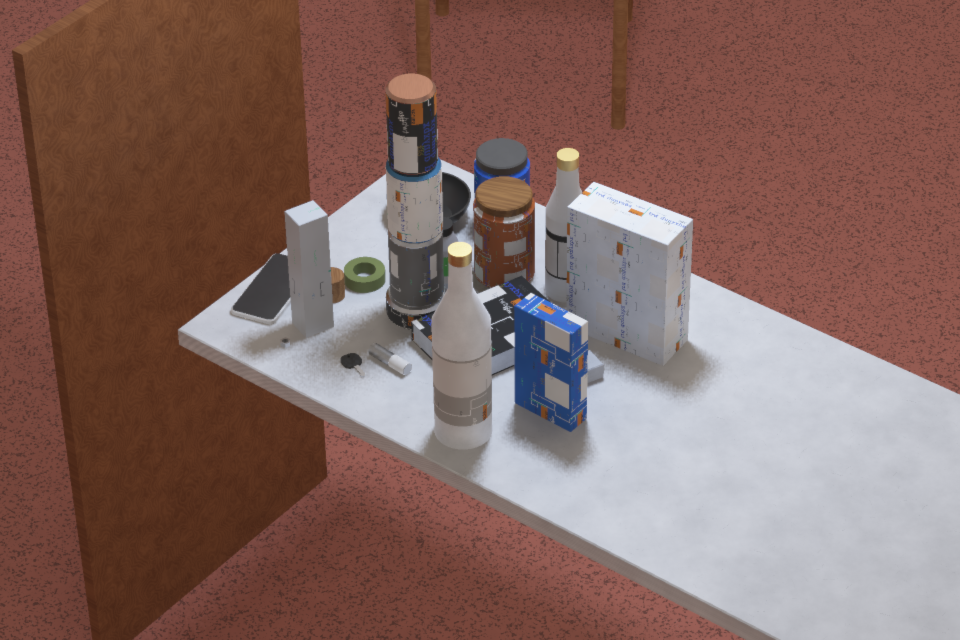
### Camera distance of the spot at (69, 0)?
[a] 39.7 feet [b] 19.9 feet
b

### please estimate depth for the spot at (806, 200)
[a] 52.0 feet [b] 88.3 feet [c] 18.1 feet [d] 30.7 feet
c

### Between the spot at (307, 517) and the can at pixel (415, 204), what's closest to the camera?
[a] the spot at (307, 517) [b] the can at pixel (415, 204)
b

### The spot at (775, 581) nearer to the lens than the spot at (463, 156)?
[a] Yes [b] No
a

